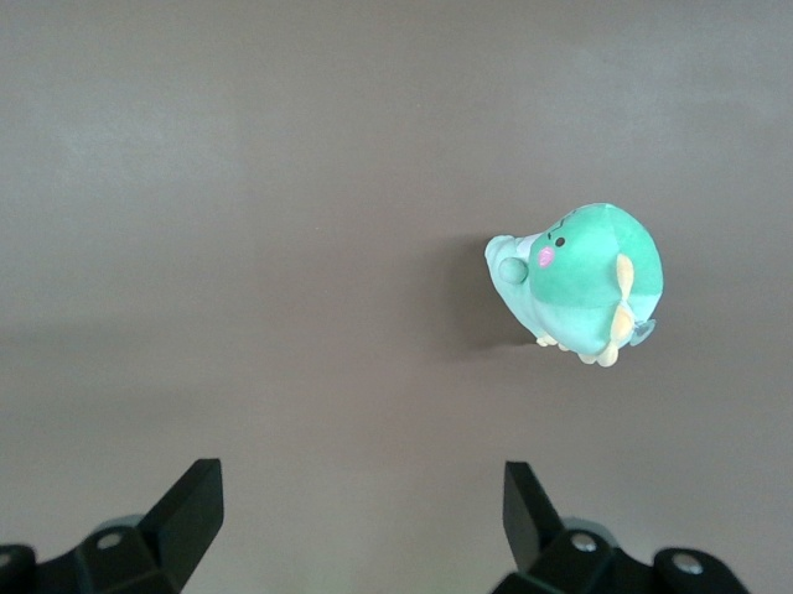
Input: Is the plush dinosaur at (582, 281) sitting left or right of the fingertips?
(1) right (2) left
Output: (1) right
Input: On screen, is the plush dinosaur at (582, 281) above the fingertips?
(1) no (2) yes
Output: (2) yes
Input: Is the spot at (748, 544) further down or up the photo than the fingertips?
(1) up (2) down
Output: (2) down
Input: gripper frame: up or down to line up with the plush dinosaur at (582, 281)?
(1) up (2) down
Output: (1) up
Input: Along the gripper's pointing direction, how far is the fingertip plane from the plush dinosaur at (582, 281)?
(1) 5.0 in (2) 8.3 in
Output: (2) 8.3 in
